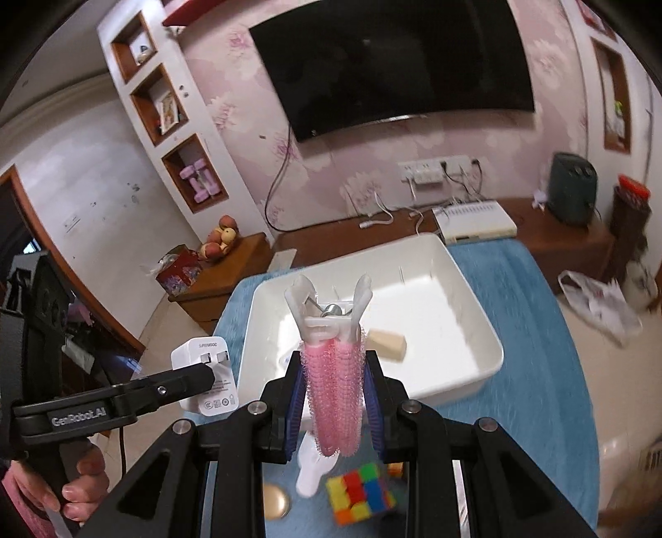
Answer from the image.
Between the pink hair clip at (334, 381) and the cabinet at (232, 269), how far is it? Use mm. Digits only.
1084
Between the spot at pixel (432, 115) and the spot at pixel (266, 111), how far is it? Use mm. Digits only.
715
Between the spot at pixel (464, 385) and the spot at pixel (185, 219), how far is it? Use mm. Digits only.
2727
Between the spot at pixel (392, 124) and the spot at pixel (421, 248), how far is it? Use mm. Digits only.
805
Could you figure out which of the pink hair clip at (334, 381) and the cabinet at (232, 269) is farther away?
cabinet
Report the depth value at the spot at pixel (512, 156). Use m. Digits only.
0.842
